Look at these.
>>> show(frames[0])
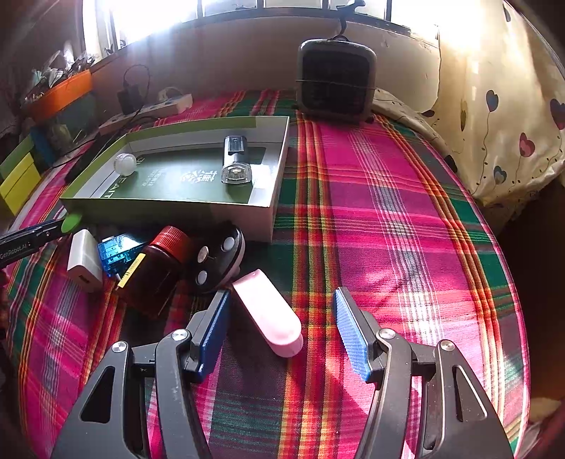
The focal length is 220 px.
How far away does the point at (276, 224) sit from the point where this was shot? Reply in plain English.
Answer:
The range from the camera to the point at (276, 224) is 0.163 m.
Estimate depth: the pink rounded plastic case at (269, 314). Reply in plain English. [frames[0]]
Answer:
The z-distance from the camera to the pink rounded plastic case at (269, 314) is 0.097 m.
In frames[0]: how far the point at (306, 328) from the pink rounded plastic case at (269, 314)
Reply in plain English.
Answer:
The distance of the point at (306, 328) from the pink rounded plastic case at (269, 314) is about 0.030 m.
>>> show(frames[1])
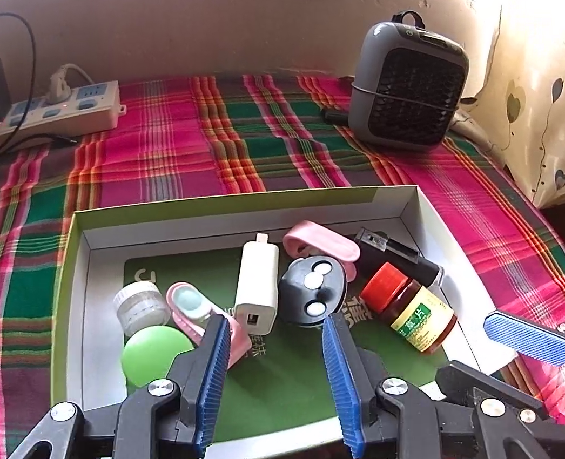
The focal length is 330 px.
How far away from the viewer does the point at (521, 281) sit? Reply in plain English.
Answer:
Judging by eye, the point at (521, 281) is 0.242 m from the camera.
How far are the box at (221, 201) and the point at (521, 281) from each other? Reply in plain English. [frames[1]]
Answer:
The real-world distance between the box at (221, 201) and the point at (521, 281) is approximately 0.265 m.
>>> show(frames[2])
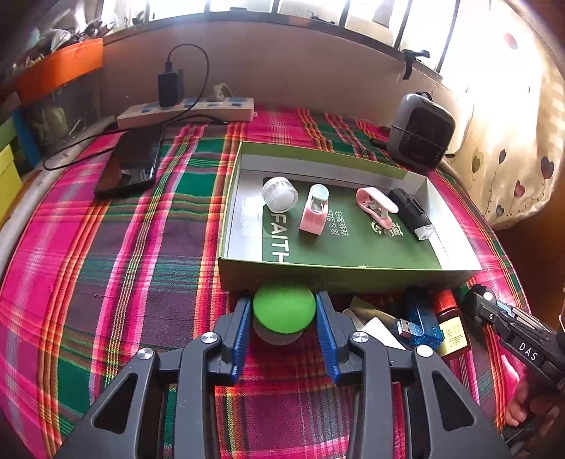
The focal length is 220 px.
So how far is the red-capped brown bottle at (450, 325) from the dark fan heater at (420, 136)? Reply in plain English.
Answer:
distance from the red-capped brown bottle at (450, 325) to the dark fan heater at (420, 136) is roughly 0.311 m
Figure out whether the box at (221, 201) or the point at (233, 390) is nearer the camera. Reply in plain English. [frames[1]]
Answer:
For the point at (233, 390) versus the box at (221, 201), closer to the camera is the point at (233, 390).
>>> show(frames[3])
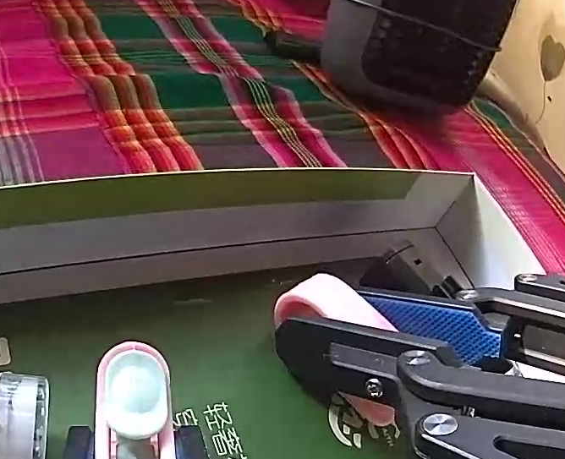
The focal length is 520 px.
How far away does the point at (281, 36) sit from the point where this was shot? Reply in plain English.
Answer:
Seen from the camera, the point at (281, 36) lies at a depth of 0.331 m.
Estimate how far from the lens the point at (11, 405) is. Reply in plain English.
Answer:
In this image, the depth of the point at (11, 405) is roughly 0.091 m.
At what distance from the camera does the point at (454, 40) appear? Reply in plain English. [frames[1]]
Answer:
From the lens, the point at (454, 40) is about 0.448 m away.
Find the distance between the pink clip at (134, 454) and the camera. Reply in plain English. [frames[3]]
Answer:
Measured from the camera, the pink clip at (134, 454) is 0.100 m away.
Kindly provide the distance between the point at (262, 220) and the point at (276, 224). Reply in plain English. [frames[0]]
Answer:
The straight-line distance between the point at (262, 220) and the point at (276, 224) is 0.030 m.
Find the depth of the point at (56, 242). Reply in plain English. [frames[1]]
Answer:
Along the camera's viewing axis, the point at (56, 242) is 0.194 m out.
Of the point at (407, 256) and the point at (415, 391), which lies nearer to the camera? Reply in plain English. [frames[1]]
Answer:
For the point at (407, 256) versus the point at (415, 391), closer to the camera is the point at (415, 391).
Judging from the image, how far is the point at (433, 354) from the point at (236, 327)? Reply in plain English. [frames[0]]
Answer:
The segment joining the point at (433, 354) and the point at (236, 327) has a length of 0.102 m.
